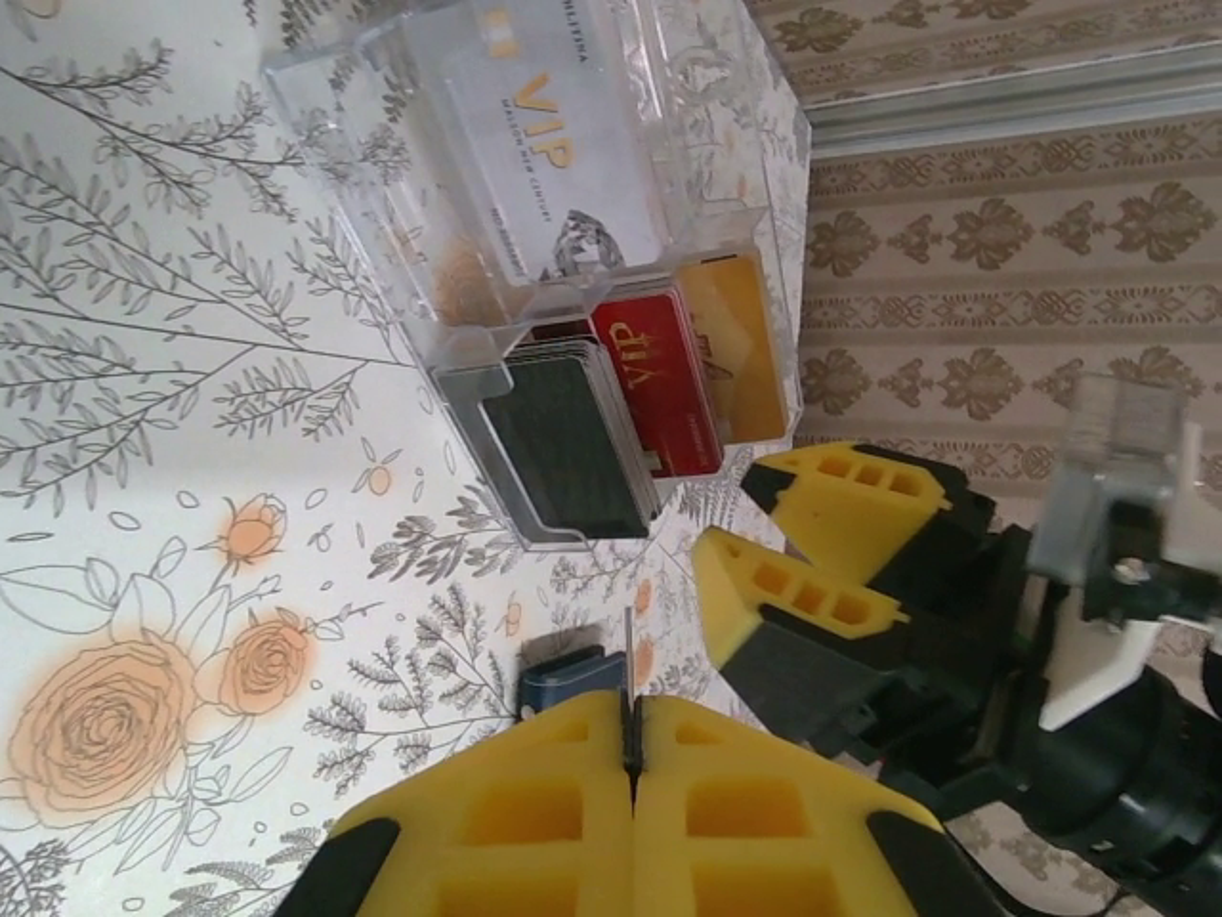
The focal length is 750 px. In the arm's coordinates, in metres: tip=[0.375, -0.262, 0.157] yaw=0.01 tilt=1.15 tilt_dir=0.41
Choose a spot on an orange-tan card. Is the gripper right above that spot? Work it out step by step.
Orange-tan card: pixel (722, 287)
Spot straight below the gripper: (37, 605)
Error right in the picture ≈ 0.177 m
Error up in the picture ≈ 0.080 m
Picture right, in the arm's axes = (cos(yaw), sin(yaw)) = (cos(0.01), sin(0.01)) = (1.000, 0.010)
Picture up, in the arm's axes = (-sin(yaw), cos(yaw)) = (-0.010, 1.000)
Move = error right × picture right + error up × picture up = 0.177 × (1.000, 0.010) + 0.080 × (-0.010, 1.000) = (0.176, 0.082) m
Target = tip + move = (0.375, -0.262) + (0.176, 0.082) = (0.551, -0.180) m
Length of the move = √(0.176² + 0.082²) = 0.194 m
Lined up (within 0.02 m)? 0.194 ≥ 0.02, so no
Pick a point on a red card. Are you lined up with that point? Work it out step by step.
Red card: pixel (642, 329)
Spot straight below the gripper: (37, 605)
Error right in the picture ≈ 0.160 m
Error up in the picture ≈ 0.065 m
Picture right, in the arm's axes = (cos(yaw), sin(yaw)) = (cos(0.01), sin(0.01)) = (1.000, 0.010)
Picture up, in the arm's axes = (-sin(yaw), cos(yaw)) = (-0.010, 1.000)
Move = error right × picture right + error up × picture up = 0.160 × (1.000, 0.010) + 0.065 × (-0.010, 1.000) = (0.159, 0.067) m
Target = tip + move = (0.375, -0.262) + (0.159, 0.067) = (0.534, -0.195) m
Length of the move = √(0.159² + 0.067²) = 0.173 m
Lined up (within 0.02 m)? 0.173 ≥ 0.02, so no
